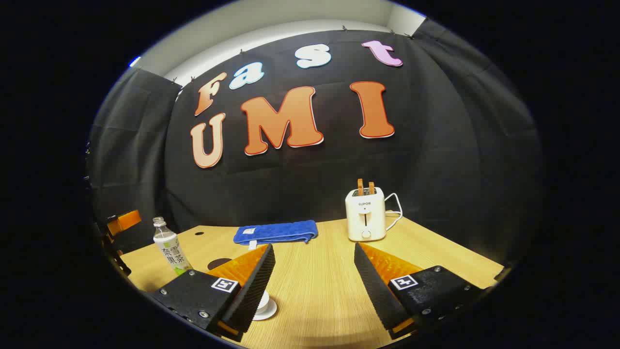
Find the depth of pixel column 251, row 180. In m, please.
Approx. 0.747 m.
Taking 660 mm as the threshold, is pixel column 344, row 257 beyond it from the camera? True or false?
False.
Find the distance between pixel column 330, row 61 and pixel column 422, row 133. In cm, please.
Approx. 64.9 cm.
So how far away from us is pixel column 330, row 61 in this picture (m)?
Approx. 0.623 m.
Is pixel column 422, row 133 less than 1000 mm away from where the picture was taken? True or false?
True.
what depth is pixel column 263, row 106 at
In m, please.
Approx. 0.704 m.
